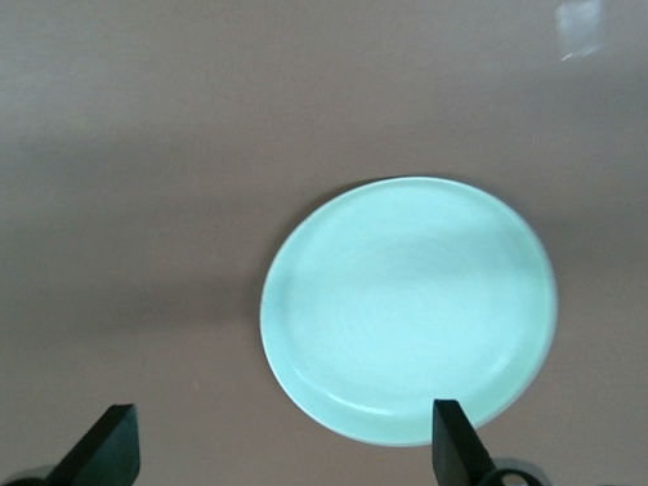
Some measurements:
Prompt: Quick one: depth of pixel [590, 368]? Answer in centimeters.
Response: I'd say 34.9 centimeters.

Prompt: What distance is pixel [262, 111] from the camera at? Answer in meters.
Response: Close to 0.288 meters.

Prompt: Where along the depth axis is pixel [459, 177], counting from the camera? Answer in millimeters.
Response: It's about 304 millimeters away.

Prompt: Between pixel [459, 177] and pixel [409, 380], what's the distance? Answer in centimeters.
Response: My estimate is 14.2 centimeters.

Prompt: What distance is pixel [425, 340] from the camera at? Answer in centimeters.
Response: About 33.6 centimeters.

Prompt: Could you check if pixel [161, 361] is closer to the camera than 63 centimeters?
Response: yes

